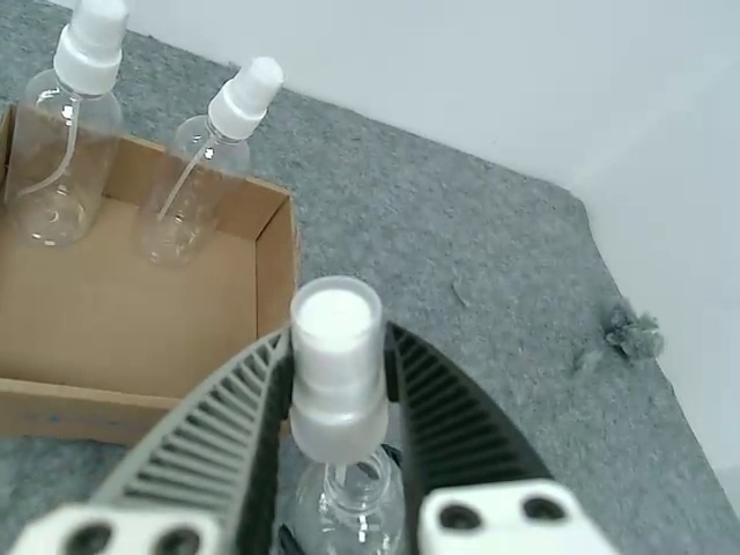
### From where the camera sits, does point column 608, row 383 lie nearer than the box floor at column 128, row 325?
no

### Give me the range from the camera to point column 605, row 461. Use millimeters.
483 millimeters, roughly.

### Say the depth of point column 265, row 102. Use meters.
The depth is 0.239 meters.

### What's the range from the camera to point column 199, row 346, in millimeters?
About 306 millimeters from the camera.

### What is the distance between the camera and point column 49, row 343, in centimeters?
Approximately 26.0 centimeters.

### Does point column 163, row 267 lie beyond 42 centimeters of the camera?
no

